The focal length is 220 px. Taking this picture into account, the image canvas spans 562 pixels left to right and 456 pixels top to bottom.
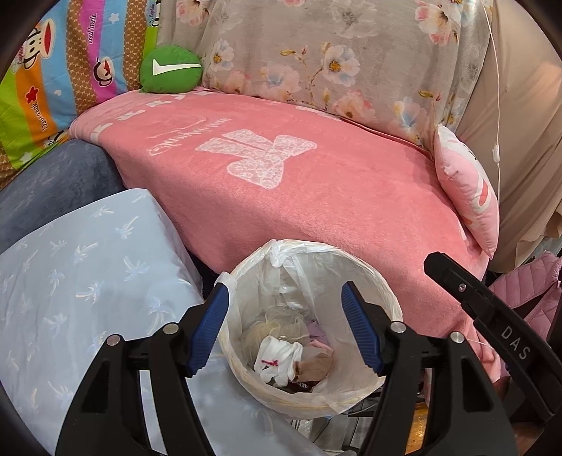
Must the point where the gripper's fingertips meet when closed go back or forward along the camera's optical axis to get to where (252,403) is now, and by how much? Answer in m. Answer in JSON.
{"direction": "forward", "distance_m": 0.037}

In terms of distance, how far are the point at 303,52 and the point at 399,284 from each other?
2.868ft

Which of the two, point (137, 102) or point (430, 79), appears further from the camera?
point (137, 102)

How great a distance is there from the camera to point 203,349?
0.257 feet

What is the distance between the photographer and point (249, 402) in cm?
16.8

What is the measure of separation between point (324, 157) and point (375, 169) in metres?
0.139

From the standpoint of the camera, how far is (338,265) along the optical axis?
344mm

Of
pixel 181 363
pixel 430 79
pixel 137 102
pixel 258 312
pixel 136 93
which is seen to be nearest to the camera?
pixel 181 363

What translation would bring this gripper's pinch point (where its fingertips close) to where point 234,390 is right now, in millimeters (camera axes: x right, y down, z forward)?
(-54, 135, 44)

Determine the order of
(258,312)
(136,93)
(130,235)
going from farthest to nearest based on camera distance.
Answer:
(136,93) → (258,312) → (130,235)

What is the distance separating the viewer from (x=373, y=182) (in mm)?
461

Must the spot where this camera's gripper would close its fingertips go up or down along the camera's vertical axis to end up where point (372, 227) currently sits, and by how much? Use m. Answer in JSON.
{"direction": "up", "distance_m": 0.037}

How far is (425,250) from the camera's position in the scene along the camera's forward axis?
335mm

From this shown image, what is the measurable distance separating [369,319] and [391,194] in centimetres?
42.5

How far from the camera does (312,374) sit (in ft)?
1.048

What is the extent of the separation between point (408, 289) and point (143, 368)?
1.203ft

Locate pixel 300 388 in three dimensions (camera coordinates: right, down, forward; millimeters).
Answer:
(26, 279, 302)

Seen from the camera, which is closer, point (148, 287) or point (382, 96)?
point (148, 287)

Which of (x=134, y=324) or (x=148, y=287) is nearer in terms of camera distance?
(x=134, y=324)

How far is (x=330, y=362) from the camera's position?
0.361m

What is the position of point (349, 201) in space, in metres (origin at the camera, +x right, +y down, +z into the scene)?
(0.119, -0.051, 0.390)

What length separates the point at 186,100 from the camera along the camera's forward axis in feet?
2.305

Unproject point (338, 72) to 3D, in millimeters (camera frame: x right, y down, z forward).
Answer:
(205, -612, 659)

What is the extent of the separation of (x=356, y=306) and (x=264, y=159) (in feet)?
1.287

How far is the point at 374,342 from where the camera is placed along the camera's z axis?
0.074m

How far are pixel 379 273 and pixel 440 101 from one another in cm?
73.1

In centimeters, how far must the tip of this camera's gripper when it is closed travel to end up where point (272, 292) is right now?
25.1
